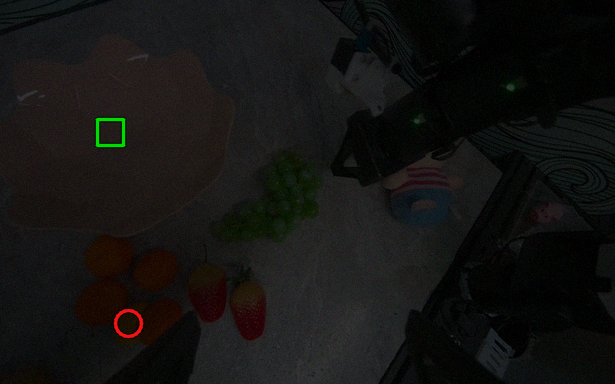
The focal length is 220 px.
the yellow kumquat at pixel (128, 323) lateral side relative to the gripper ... Left
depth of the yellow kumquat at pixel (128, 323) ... 8.8in
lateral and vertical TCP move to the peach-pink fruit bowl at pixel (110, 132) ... Left by 10.2in, up by 1.2in
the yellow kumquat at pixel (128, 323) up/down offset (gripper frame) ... Down by 4.8in
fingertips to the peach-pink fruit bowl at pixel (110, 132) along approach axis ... 9.6in
